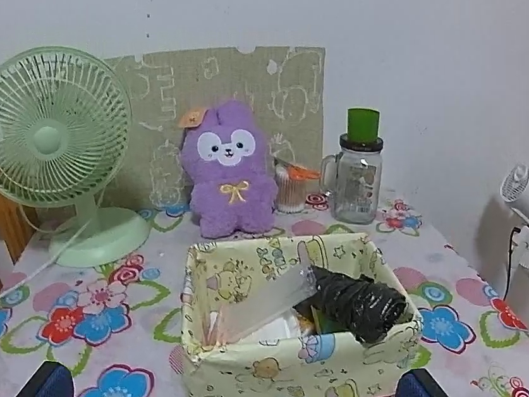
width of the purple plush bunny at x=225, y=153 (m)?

~0.123 m.

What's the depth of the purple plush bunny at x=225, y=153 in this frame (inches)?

~23.2 in.

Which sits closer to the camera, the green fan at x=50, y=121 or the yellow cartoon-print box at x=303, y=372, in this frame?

The yellow cartoon-print box.

